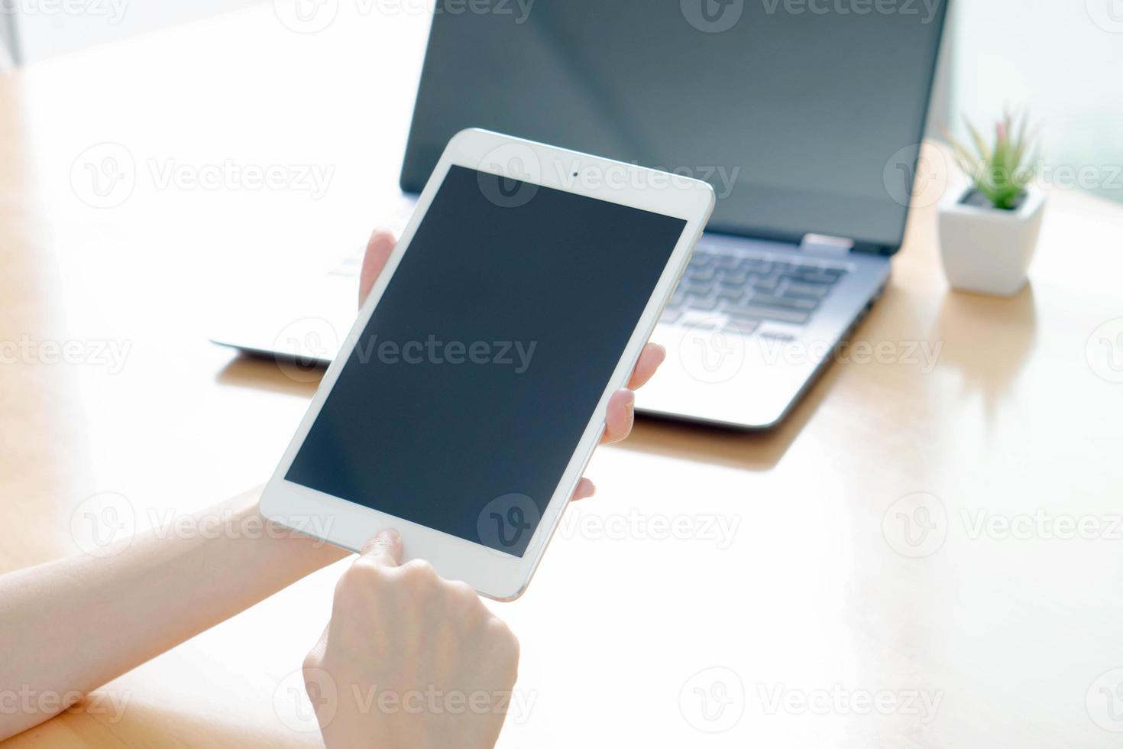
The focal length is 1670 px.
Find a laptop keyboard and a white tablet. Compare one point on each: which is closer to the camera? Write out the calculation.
Laptop keyboard: at (749, 290), depth ~ 100.8 cm
White tablet: at (490, 358), depth ~ 77.7 cm
Compare the depths: 77.7 < 100.8
Closer: white tablet
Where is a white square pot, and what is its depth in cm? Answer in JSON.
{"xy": [989, 244], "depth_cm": 102.7}
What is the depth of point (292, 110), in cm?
136.9
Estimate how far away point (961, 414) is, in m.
0.915
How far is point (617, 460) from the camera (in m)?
0.886
